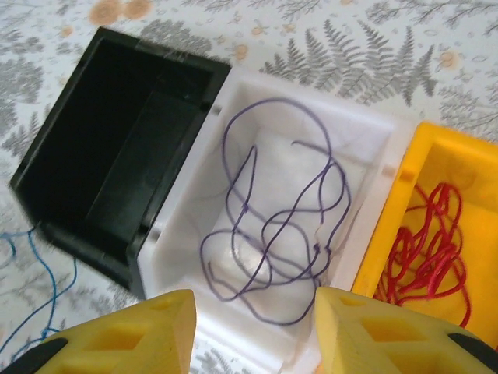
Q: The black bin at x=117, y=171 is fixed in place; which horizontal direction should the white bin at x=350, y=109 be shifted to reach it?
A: left
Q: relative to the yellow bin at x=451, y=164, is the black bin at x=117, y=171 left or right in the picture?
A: left
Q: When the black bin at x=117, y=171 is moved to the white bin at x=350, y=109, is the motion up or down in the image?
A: up
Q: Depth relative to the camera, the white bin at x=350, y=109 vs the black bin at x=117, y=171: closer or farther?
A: closer
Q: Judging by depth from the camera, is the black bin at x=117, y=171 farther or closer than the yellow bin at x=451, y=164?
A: farther
